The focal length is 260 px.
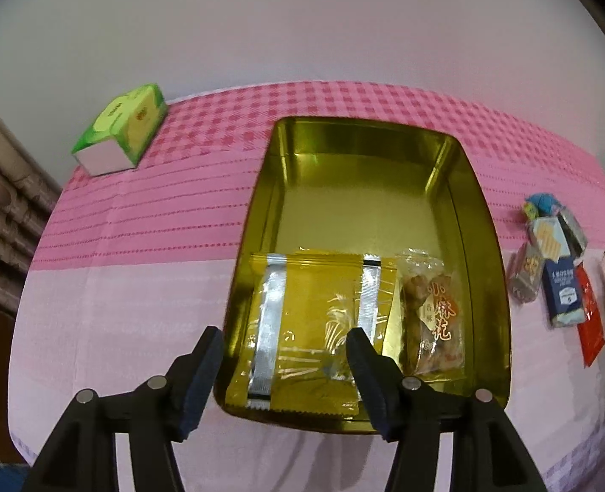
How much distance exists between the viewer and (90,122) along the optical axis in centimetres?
35.9

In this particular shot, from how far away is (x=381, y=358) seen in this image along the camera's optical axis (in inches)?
3.51

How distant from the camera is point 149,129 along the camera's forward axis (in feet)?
0.953

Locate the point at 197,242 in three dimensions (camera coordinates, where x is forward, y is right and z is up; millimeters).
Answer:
(216, -92, 4)

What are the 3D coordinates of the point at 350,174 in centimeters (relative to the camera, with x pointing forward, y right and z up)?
(24.1, 4.6, 6.8)

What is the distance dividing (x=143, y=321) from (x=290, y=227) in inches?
5.85

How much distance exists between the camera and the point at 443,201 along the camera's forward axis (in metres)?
0.223

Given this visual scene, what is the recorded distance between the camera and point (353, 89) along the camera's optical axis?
12.88 inches

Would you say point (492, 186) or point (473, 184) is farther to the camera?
point (492, 186)

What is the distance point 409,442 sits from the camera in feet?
0.162

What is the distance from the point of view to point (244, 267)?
15.1cm

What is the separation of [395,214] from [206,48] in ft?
1.159

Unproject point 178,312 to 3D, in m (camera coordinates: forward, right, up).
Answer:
(0.186, -0.098, -0.052)

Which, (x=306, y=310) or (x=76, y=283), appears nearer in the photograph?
(x=306, y=310)

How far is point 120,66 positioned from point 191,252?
0.378 metres

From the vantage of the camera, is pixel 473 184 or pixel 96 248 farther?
pixel 96 248

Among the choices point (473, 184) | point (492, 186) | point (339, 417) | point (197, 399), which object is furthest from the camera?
point (492, 186)

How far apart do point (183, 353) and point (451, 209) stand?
0.264 meters

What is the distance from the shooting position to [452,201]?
221mm

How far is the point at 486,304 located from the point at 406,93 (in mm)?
323

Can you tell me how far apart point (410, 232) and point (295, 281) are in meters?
0.118

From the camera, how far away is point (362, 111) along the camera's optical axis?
0.979 feet

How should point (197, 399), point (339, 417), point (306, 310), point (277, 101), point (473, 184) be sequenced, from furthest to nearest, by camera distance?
point (277, 101) → point (473, 184) → point (306, 310) → point (339, 417) → point (197, 399)
